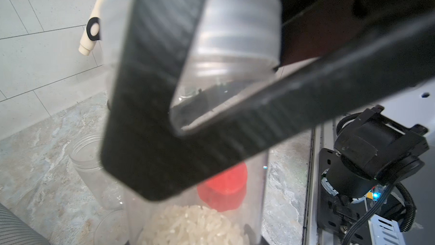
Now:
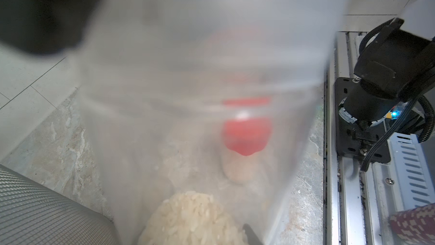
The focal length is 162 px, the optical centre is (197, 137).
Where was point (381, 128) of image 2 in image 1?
[362, 207]
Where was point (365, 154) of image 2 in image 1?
[345, 232]
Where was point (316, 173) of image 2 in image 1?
[294, 243]
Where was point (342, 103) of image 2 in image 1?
[325, 173]
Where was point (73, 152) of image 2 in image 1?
[47, 162]
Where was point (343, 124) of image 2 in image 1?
[325, 195]
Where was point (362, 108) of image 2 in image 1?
[343, 183]
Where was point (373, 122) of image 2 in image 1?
[354, 200]
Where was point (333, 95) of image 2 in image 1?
[317, 164]
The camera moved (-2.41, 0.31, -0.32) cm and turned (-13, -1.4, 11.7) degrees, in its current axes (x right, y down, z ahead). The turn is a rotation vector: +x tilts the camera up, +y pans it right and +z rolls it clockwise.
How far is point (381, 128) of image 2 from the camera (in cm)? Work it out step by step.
Match in image 1: (362, 207)
Lens distortion: small, but non-square pixels can throw off triangulation
Depth by eye ≈ 29.7 cm
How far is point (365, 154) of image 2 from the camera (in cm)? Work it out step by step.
Match in image 1: (345, 232)
Lens distortion: small, but non-square pixels can throw off triangulation
Depth by eye ≈ 27.7 cm
